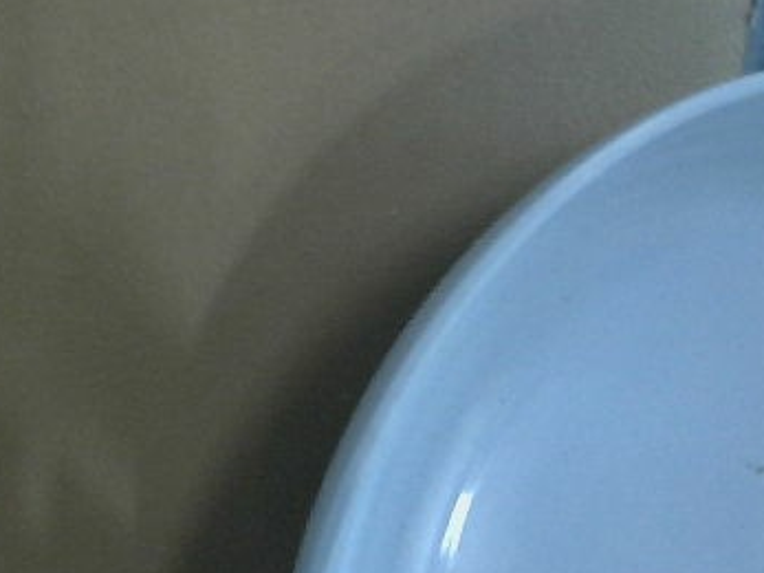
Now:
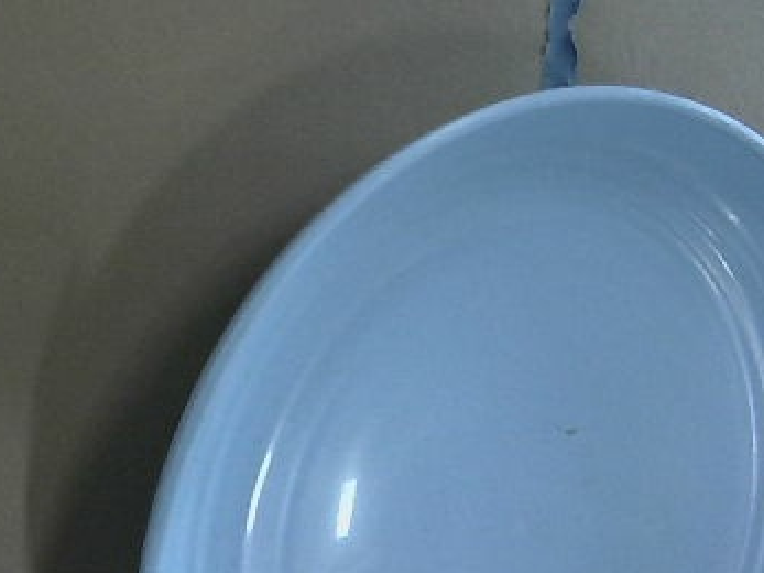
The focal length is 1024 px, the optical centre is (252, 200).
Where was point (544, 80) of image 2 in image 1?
[749, 52]
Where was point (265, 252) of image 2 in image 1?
[419, 257]
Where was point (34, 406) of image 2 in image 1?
[149, 438]
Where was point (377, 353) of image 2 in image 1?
[548, 379]
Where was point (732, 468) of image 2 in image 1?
out of view
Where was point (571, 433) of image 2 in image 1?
[762, 471]
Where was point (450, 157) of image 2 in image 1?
[657, 149]
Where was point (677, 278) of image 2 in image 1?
out of view
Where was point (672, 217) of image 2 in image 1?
out of view
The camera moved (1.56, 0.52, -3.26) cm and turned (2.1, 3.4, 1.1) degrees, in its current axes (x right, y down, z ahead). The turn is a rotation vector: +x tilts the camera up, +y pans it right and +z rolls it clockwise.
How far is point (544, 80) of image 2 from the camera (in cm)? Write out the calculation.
Same point in image 1: (749, 52)
Lens distortion: small
With the camera's turn undone = (749, 52) rotated by (-2.1, -3.4, -1.1) degrees = (671, 85)
Shift in x = 671 − 544 = 127 px
Pixels from centre = 671 − 252 = 419 px
Depth = (focal length × move right − pixels from centre × move ahead) ÷ shift = (1024 × 1.56 − 419 × (-3.26)) ÷ 127 = (1597.44 − (-1365.94)) ÷ 127 = 2963.38 ÷ 127 = 23.3 cm
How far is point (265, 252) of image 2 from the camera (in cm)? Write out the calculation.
Same point in image 1: (419, 257)
Lens distortion: small
With the camera's turn undone = (419, 257) rotated by (-2.1, -3.4, -1.1) degrees = (359, 292)
Shift in x = 359 − 265 = 94 px
Pixels from centre = 359 − 252 = 107 px
Depth = (focal length × move right − pixels from centre × move ahead) ÷ shift = (1024 × 1.56 − 107 × (-3.26)) ÷ 94 = (1597.44 − (-348.82)) ÷ 94 = 1946.26 ÷ 94 = 20.7 cm
